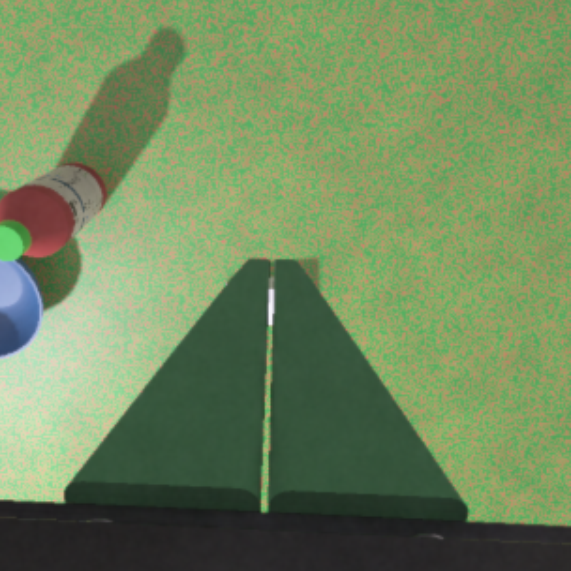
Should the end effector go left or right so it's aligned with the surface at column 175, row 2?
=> left
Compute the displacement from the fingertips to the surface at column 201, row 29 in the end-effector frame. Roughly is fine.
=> 3 inches left / 3 inches up / 14 inches forward
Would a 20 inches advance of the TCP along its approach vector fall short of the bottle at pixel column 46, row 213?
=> no
